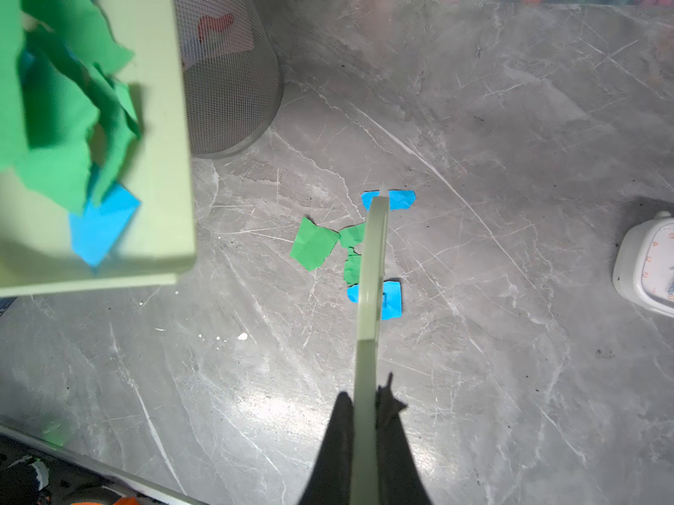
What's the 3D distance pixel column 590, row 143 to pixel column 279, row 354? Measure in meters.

about 0.47 meters

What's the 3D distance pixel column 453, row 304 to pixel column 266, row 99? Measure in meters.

about 0.37 meters

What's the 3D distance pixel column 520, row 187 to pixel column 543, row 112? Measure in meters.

about 0.10 meters

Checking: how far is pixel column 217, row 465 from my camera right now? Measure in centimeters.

about 38 centimeters

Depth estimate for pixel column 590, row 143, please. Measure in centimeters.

about 33 centimeters

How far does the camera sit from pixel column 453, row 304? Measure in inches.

about 13 inches

